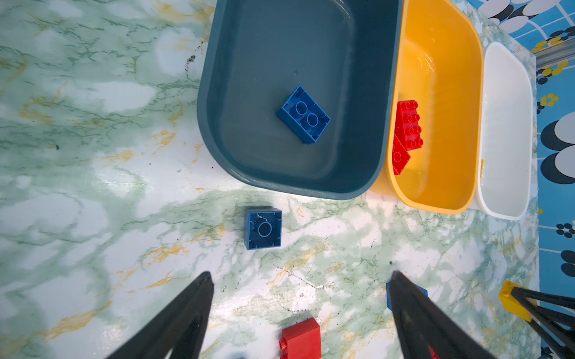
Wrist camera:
Operator: Which direction in the image, down or up, should the red lego at (300, 342) be moved toward the blue brick at (300, 112)?
Robot: Up
Operator: Would the fingertips undershoot the level of the red lego at (300, 342) were the gripper moved 84 millimeters forward along its axis? Reply YES or NO.
Robot: NO
